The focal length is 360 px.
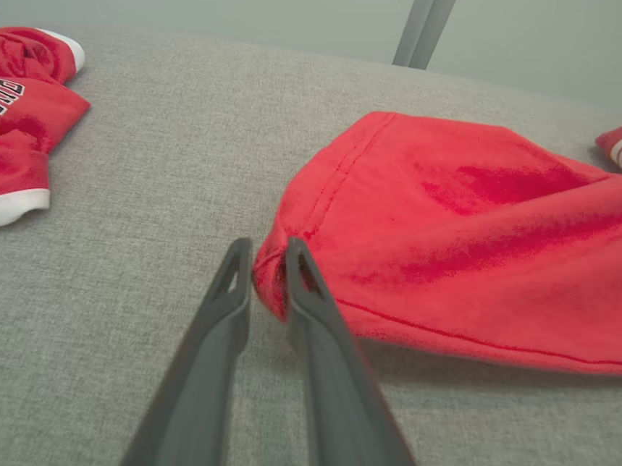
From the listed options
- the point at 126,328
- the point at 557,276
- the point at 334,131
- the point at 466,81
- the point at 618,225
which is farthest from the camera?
the point at 466,81

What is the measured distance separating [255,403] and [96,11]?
2.373ft

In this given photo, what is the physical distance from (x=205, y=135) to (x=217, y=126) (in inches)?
0.54

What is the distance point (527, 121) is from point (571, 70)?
52.9 centimetres

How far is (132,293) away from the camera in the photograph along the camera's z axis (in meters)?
0.13

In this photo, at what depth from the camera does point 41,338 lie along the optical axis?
0.12m

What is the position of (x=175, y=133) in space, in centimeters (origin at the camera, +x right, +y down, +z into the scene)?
(-8.1, -6.0, 20.3)

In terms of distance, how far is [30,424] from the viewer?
10.1cm

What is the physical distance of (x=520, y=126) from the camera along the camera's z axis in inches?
11.61

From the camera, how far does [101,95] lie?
0.716ft

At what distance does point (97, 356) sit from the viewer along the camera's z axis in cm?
11.7

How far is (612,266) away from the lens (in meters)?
0.17

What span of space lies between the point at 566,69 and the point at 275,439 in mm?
828

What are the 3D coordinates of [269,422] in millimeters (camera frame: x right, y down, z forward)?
(-14, 65, 119)

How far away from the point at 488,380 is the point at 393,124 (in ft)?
0.46

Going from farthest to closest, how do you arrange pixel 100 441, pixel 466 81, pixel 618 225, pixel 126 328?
pixel 466 81, pixel 618 225, pixel 126 328, pixel 100 441

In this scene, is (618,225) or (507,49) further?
(507,49)

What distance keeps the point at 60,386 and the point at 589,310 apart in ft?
0.68

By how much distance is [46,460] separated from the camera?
9.7 cm

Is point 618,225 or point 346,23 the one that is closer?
point 618,225

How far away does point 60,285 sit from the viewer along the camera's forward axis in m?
0.13

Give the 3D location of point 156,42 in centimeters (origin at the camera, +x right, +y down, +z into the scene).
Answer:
(-13.7, -17.1, 29.5)

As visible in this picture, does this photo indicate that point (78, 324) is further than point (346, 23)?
No
